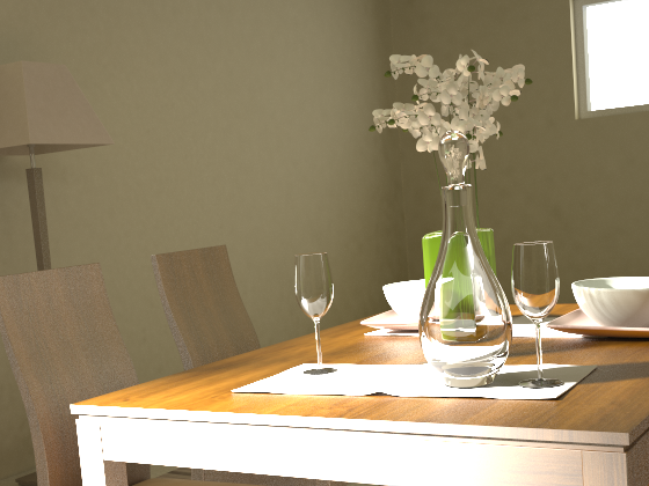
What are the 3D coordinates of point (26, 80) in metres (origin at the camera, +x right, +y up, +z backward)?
(-1.20, 0.65, -4.11)

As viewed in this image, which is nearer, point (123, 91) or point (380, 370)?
point (380, 370)

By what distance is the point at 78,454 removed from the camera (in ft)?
7.55

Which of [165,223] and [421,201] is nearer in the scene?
[165,223]

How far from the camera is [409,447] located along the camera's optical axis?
5.00ft

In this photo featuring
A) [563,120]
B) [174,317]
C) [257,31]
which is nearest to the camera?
[174,317]

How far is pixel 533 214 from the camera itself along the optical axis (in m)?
7.66

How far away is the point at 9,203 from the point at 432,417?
11.4ft

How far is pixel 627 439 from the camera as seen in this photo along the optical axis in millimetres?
1358

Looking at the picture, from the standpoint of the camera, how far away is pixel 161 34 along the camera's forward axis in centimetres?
564

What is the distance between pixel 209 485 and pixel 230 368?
0.39 m

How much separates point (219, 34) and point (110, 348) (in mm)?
3914

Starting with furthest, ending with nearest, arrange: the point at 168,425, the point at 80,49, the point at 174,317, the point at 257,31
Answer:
the point at 257,31, the point at 80,49, the point at 174,317, the point at 168,425

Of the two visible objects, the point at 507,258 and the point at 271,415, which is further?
the point at 507,258

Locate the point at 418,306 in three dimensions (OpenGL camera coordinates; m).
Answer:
(0.22, -0.15, -2.43)

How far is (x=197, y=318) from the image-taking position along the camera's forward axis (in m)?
2.83

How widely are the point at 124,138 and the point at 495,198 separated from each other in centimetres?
339

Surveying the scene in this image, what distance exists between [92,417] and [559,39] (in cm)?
625

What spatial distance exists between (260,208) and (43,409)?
4198mm

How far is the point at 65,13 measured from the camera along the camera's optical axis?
5.00 m

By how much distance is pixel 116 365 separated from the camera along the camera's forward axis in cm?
248

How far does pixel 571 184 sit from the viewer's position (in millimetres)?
7506

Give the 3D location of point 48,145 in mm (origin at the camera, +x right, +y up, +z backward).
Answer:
(-1242, 440, -4592)
